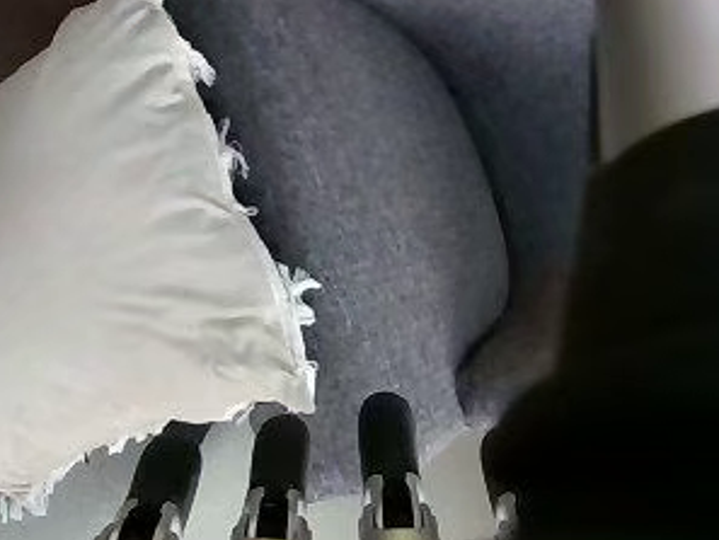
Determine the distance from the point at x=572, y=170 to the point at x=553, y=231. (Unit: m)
0.087 metres.
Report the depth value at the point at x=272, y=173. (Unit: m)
0.662 metres.
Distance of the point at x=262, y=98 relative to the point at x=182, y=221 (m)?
0.153 metres.
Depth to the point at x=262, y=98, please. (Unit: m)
0.670 metres.
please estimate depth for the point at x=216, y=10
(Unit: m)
0.680 metres.
